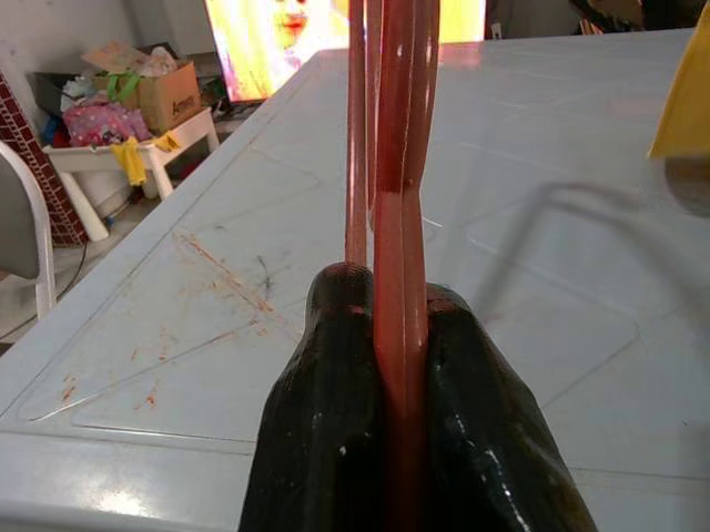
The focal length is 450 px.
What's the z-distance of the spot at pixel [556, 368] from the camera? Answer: 19.1 centimeters.
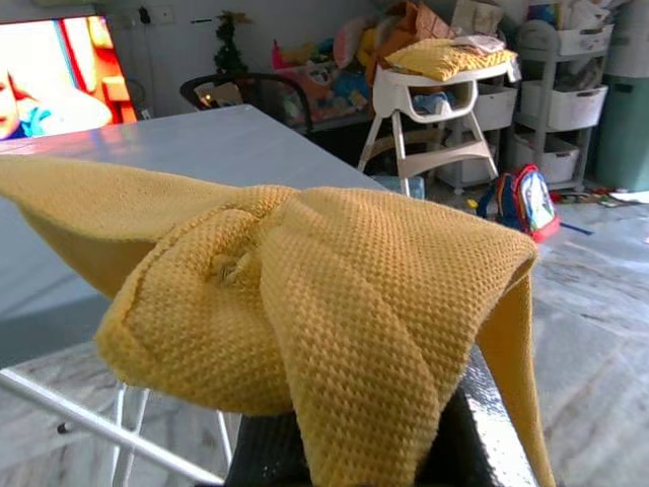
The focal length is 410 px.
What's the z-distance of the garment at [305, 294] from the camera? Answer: 5.9 centimeters.
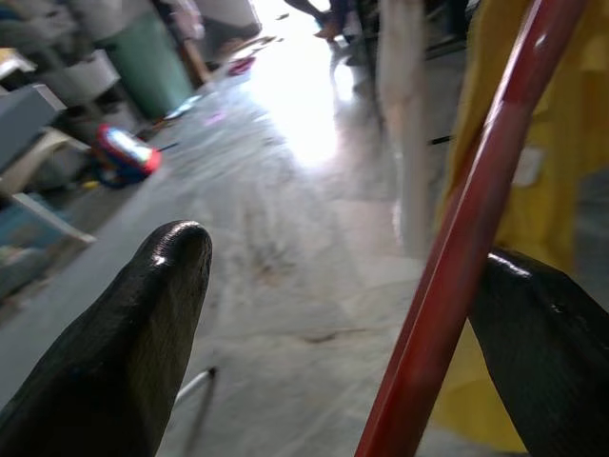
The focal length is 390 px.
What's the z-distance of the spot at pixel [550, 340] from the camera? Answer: 6.5 centimeters.
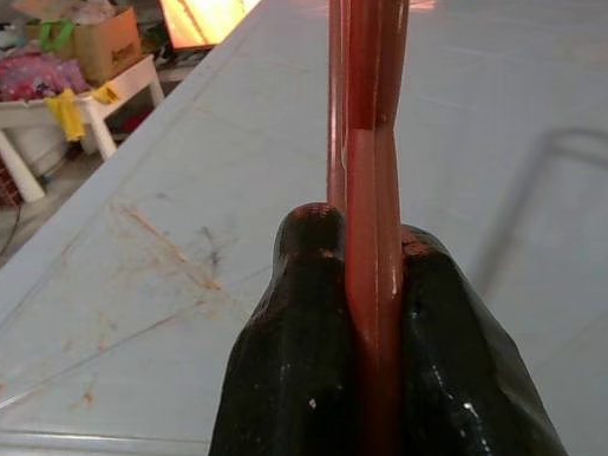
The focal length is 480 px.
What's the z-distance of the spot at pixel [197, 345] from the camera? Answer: 22.4 centimeters.
